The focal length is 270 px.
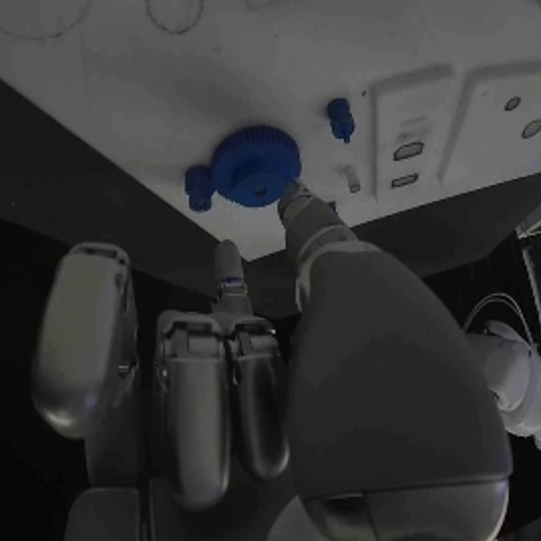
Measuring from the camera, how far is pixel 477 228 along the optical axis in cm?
36.5

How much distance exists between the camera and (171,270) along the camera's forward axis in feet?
1.088

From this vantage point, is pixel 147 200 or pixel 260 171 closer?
pixel 260 171

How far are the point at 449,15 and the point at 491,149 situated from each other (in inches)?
5.37

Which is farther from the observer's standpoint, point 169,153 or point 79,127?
point 169,153

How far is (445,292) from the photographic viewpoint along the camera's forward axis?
1.114 meters

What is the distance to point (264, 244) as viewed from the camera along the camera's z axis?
304mm

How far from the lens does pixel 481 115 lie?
145 mm

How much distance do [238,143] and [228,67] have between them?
0.039 meters

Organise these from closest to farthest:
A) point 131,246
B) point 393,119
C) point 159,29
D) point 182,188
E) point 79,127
1. point 159,29
2. point 79,127
3. point 393,119
4. point 182,188
5. point 131,246

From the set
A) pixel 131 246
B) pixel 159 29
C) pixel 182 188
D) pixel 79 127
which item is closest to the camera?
pixel 159 29

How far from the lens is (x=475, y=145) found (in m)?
0.177

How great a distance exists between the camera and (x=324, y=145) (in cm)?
17.9

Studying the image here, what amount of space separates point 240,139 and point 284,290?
35.9cm

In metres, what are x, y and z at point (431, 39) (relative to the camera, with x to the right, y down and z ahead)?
(0.083, -0.100, 0.108)

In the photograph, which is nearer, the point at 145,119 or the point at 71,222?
the point at 145,119

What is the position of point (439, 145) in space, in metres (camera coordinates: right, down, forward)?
(0.133, -0.081, 0.181)

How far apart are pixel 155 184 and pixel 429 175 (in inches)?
8.95

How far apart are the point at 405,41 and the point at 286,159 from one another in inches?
3.54

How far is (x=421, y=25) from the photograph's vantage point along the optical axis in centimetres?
10.2

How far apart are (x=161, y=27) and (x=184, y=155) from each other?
0.076m

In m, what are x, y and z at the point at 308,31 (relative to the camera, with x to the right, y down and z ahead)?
(0.017, -0.090, 0.108)

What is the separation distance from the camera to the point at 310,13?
0.099m
